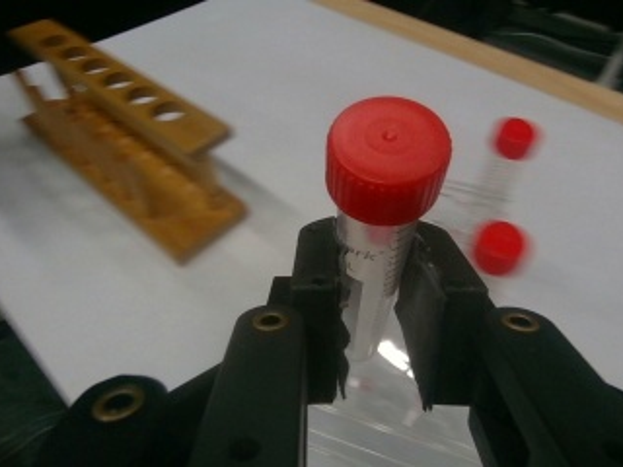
Between the spot at pixel 394,37 and the red-capped tube seen at 382,224, which is nearer the lens? Answer: Going with the red-capped tube seen at 382,224.
between the spot at pixel 74,392 and the spot at pixel 491,327 which is further from camera Answer: That would be the spot at pixel 74,392.
How far away does the spot at pixel 608,123 sit from the point where this was shot? Answer: Somewhere near 41 centimeters.
Give the 3D distance separating the red-capped tube seen at 382,224 and the spot at pixel 191,24. Answer: Estimated: 59 centimeters.
Which is the closer of the two, the spot at pixel 191,24 or the spot at pixel 121,345? Answer: The spot at pixel 121,345 sits closer.
Find the depth of the spot at pixel 425,137. Answer: Approximately 6 centimeters.
